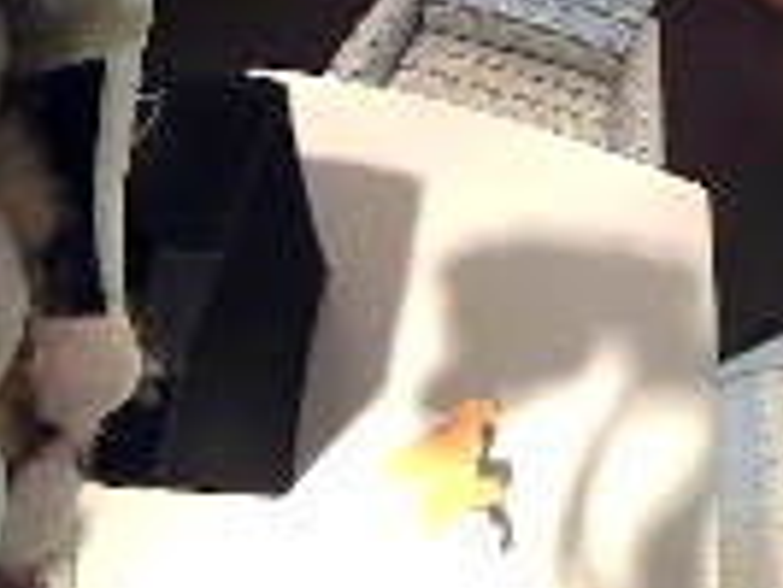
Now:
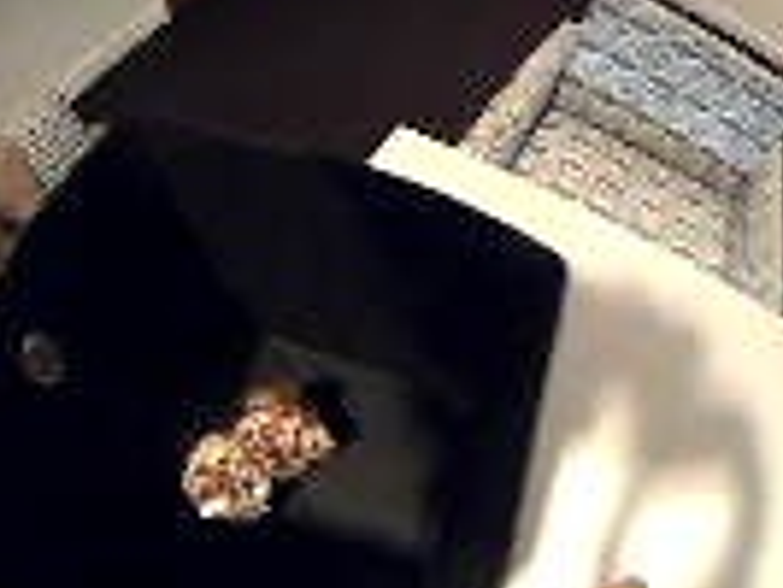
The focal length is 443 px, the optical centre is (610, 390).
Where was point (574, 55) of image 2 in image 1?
out of view
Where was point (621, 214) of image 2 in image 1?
[494, 110]
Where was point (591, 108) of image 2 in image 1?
[458, 23]
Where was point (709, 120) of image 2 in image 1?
[573, 10]
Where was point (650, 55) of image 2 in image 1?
out of view
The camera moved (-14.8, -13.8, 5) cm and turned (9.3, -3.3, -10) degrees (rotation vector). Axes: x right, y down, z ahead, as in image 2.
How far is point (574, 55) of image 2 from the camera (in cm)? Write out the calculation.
Match in image 1: out of view, so can't triangulate
Estimated depth: about 103.7 cm
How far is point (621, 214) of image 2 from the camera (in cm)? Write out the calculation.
Match in image 1: (494, 110)
Lens distortion: too large to triangulate
Estimated depth: about 109.1 cm
